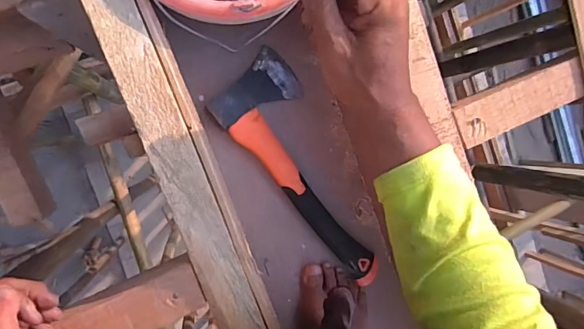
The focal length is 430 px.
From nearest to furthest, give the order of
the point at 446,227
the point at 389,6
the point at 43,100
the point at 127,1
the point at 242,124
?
the point at 389,6, the point at 446,227, the point at 127,1, the point at 242,124, the point at 43,100

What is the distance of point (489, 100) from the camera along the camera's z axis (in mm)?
480

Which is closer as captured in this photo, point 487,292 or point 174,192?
point 487,292

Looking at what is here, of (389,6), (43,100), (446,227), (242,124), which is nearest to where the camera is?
(389,6)

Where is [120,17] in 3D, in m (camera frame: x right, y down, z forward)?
(-0.163, -0.140, 0.409)

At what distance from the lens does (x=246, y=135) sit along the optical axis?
0.59 meters

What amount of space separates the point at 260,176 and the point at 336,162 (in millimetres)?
120

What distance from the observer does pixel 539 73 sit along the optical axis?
1.594ft

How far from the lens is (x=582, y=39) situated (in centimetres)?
48.2

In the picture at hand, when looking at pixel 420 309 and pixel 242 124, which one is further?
pixel 242 124

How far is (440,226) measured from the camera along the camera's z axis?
1.067 feet

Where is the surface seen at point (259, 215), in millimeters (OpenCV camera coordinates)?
(-45, 73, 609)

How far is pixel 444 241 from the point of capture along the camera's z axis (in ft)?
1.06

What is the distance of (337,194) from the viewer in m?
0.65

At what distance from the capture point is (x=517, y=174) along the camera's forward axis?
1.73 metres

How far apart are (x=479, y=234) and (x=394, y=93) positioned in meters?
0.12

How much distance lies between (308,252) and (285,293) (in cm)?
7.0

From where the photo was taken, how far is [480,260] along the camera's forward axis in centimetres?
31.7

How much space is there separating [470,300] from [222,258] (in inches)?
9.23

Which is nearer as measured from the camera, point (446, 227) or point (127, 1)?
point (446, 227)

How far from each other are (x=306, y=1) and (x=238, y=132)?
0.29 meters

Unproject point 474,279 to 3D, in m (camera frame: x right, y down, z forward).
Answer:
(0.133, 0.084, 0.314)

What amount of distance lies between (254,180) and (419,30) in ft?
0.95
